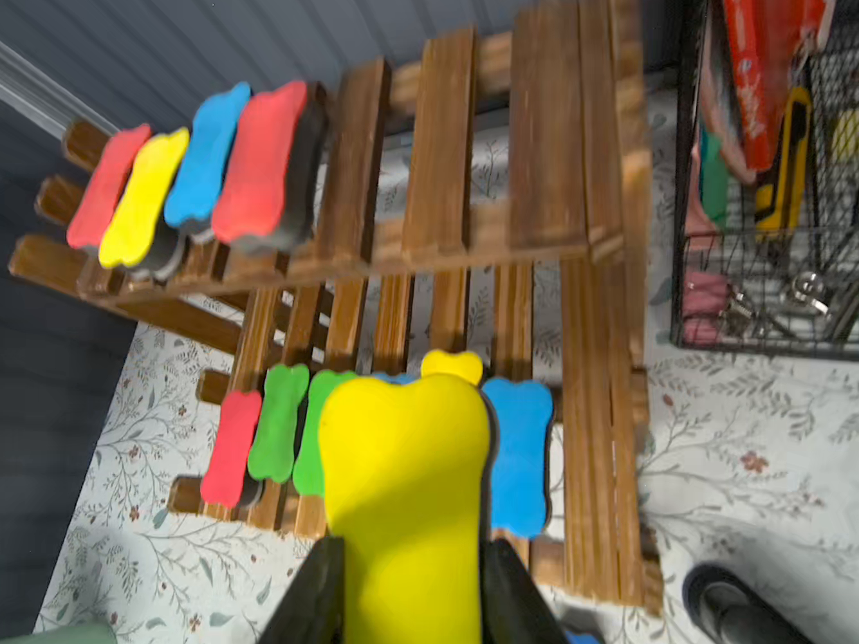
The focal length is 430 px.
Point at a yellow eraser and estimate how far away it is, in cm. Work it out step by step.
Location: (130, 232)
Edges: (117, 265), (170, 133)
Size in pixels = √((170 − 117)² + (265 − 133)²) = 142 px
Real size ≈ 7.2 cm
Depth = focal length × real size ÷ size in pixels = 430 × 7.2 ÷ 142 = 21.8 cm
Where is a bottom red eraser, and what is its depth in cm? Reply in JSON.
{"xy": [241, 404], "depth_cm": 30.8}
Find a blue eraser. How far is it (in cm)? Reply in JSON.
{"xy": [520, 401], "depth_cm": 23.5}
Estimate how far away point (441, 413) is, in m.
0.099
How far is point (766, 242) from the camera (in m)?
0.337
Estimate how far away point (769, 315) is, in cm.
32.1
